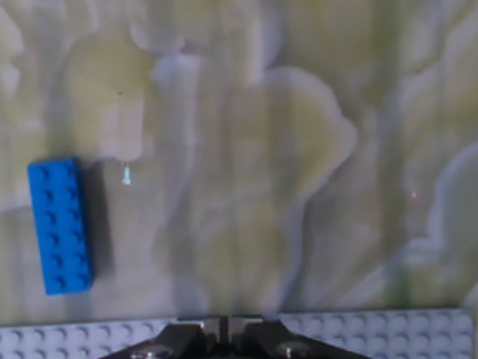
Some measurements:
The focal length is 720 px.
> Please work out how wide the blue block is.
1.8 cm
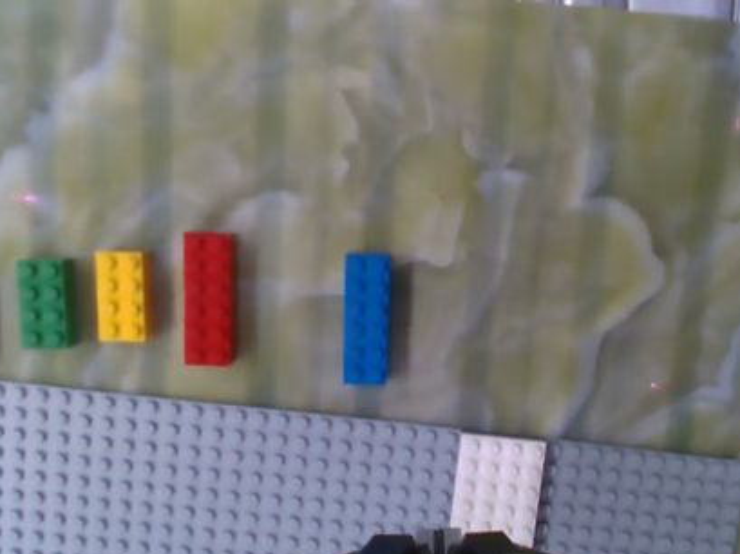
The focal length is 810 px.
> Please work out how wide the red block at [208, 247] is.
1.7 cm
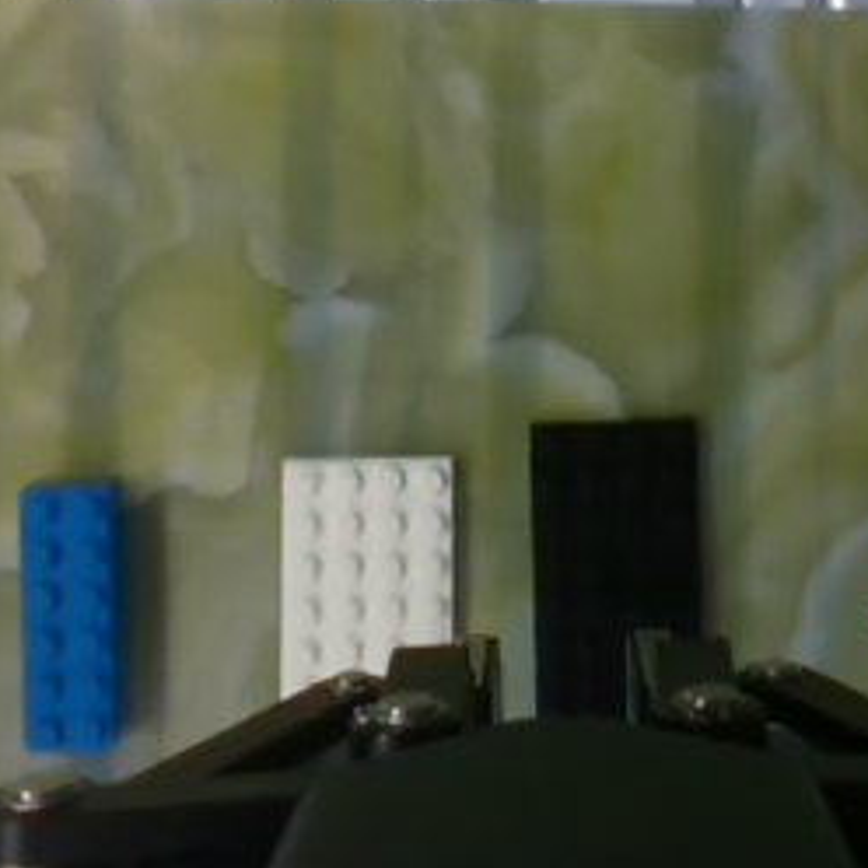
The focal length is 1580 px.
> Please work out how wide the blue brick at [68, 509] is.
1.9 cm
